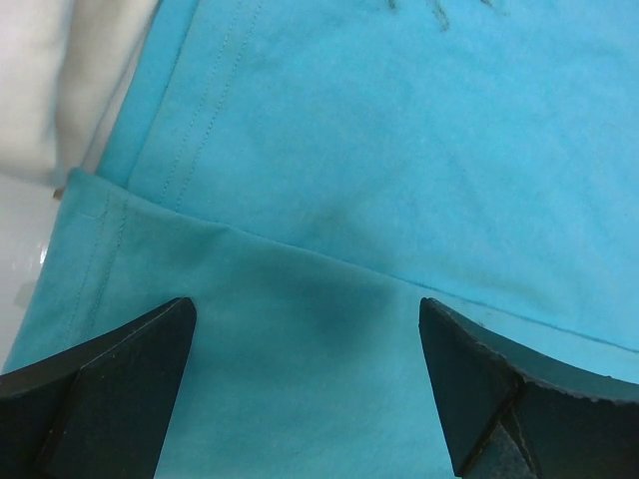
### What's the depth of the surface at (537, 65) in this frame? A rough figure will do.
roughly 17 centimetres

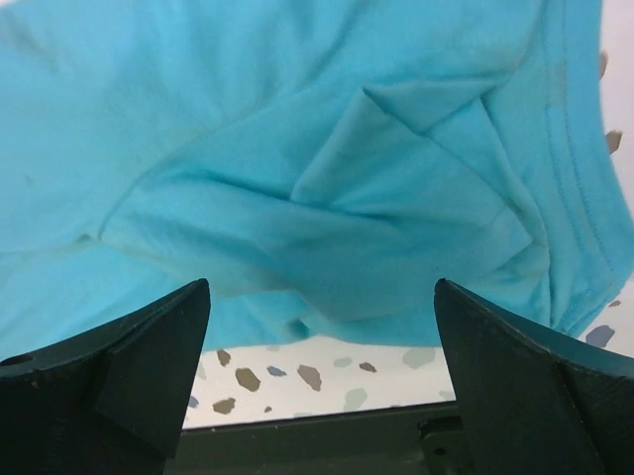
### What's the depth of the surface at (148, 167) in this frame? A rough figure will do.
roughly 20 centimetres

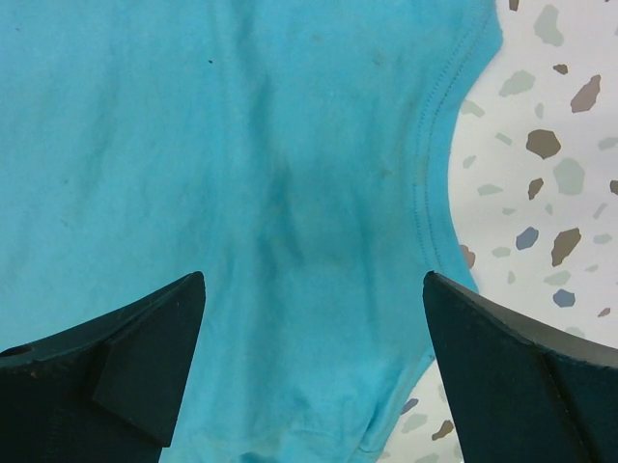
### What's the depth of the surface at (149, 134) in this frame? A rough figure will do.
roughly 21 centimetres

